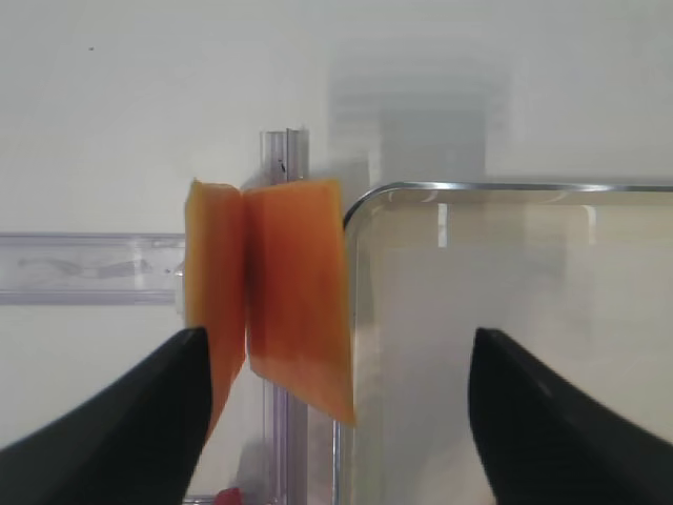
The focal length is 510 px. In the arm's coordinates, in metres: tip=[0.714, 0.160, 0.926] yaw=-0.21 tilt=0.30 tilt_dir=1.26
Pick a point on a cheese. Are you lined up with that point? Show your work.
Cheese: at (274, 284)
Where the gripper would land: (335, 304)
Offset right in the picture ~ -0.023 m
Offset up in the picture ~ 0.000 m
Picture right, in the arm's axes = (cos(yaw), sin(yaw)) = (cos(-0.21), sin(-0.21)) = (0.978, -0.208)
Picture up, in the arm's axes = (-sin(yaw), cos(yaw)) = (0.208, 0.978)
Move = offset right * picture right + offset up * picture up = -0.023 * (0.978, -0.208) + 0.000 * (0.208, 0.978) = (-0.022, 0.005) m
New position = tip + move = (0.714, 0.160) + (-0.022, 0.005) = (0.692, 0.165) m
Length of the move = sqrt((-0.022)**2 + 0.005**2) = 0.023 m
Lined up (within 0.02 m)? 0.023 >= 0.02, so no
